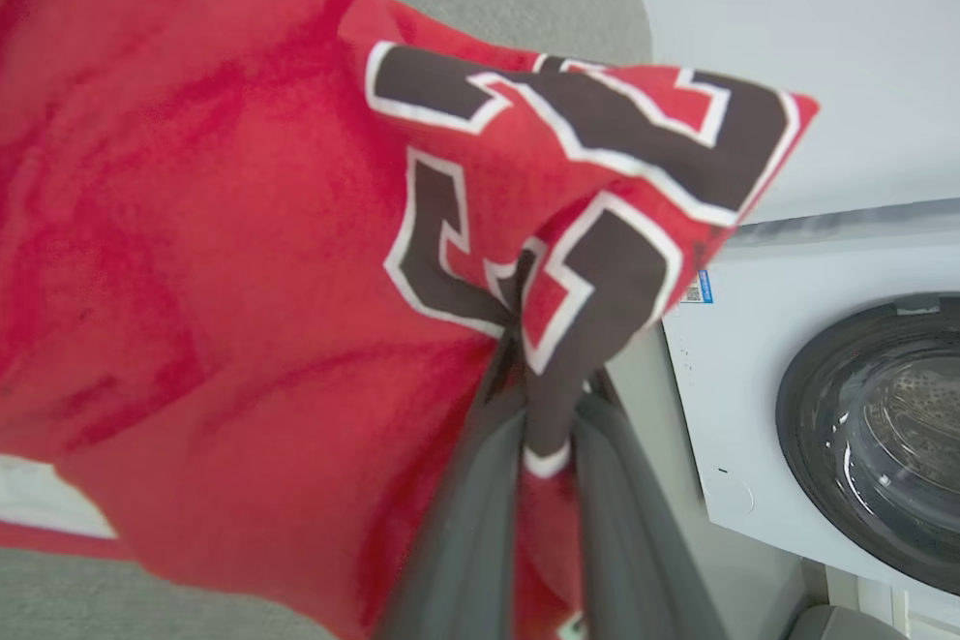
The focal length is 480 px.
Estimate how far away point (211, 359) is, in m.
0.109
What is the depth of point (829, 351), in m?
0.702
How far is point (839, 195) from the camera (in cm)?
73.4
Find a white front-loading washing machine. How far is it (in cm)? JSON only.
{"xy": [946, 443], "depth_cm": 65.9}
